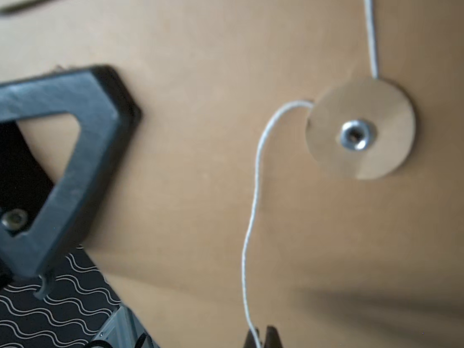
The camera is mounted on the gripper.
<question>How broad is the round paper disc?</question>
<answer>About 2.4 cm, judging by the image.</answer>
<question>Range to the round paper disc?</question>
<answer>Maybe 6.3 cm.</answer>
